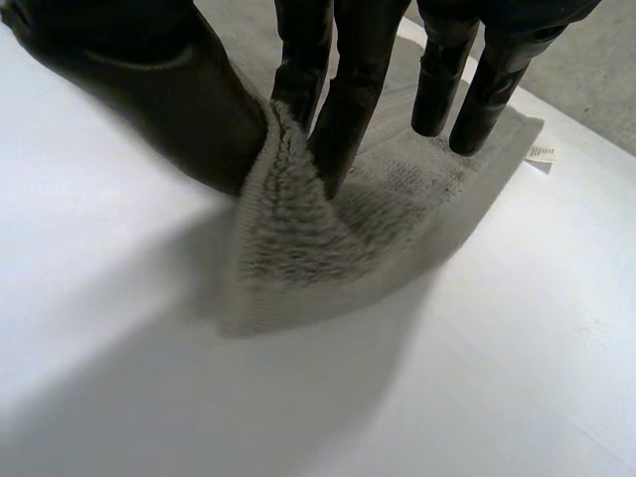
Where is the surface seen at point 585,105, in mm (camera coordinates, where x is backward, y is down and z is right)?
(-540, -180, 378)

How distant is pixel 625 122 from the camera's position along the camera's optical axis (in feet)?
1.717

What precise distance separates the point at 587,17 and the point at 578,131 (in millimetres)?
145

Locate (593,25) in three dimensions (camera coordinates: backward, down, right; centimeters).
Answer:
(-50.1, -27.1, 36.1)

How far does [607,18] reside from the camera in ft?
1.614

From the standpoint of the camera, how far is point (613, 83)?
514 mm

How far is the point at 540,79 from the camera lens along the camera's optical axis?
55.6 centimetres

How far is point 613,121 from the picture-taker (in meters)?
0.530

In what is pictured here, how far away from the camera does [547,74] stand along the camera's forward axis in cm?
55.0

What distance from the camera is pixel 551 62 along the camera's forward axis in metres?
0.541

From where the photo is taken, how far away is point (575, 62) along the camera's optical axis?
20.74 inches

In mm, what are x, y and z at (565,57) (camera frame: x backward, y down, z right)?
(-530, -244, 344)

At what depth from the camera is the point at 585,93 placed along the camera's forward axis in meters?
0.534
